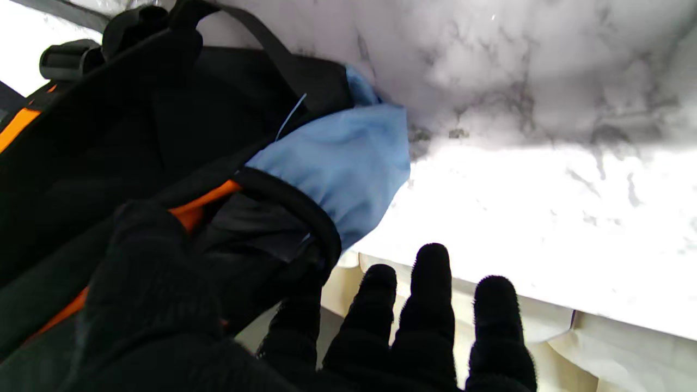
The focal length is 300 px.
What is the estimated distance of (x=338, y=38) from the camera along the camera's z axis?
6.80 inches

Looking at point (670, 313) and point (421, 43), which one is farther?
point (670, 313)

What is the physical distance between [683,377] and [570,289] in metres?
0.32

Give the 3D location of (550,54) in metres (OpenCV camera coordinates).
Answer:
(0.092, -0.068, 0.130)

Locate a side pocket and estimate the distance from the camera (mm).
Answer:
[261,218], 127 mm

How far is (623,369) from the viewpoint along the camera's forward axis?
0.44 m

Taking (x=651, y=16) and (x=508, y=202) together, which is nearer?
(x=651, y=16)

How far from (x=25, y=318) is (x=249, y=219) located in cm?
7.4

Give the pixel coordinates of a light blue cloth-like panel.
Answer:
(349,158)

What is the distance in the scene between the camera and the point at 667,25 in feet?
0.34

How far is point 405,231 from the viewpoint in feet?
1.20

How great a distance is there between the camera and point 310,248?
0.13 meters

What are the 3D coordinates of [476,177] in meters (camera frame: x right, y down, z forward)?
(0.100, -0.023, 0.223)

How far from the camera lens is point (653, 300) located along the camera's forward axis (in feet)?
0.83

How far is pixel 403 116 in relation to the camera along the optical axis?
7.35 inches

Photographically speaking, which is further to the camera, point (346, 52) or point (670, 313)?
point (670, 313)

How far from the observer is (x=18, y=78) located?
573 millimetres

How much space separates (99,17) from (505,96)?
34.5 centimetres

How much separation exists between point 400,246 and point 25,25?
0.55m
